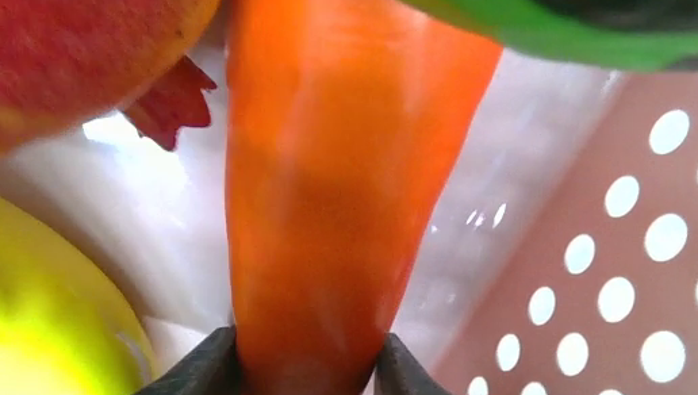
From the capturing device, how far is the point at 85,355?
0.11m

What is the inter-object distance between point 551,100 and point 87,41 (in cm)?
10.0

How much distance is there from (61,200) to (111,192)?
12mm

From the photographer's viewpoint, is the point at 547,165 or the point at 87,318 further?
the point at 547,165

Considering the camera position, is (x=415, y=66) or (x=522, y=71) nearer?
(x=415, y=66)

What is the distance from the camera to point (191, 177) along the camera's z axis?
13.2 cm

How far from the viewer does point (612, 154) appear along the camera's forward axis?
128 mm

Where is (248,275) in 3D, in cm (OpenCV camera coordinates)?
(-1.9, 1.4, 10.7)

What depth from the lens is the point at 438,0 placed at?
5.7 cm

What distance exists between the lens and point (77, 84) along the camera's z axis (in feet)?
0.22

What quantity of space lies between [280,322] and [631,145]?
0.266 feet

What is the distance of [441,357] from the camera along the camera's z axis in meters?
0.17

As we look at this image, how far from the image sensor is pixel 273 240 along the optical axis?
0.321ft

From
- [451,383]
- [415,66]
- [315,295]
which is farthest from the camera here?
[451,383]

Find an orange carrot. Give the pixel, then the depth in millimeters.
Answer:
(330,176), 88 millimeters

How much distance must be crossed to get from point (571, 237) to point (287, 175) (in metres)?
0.08

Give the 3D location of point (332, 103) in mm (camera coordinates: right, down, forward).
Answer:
(-2, -13, 81)

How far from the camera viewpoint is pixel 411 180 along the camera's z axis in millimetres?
91
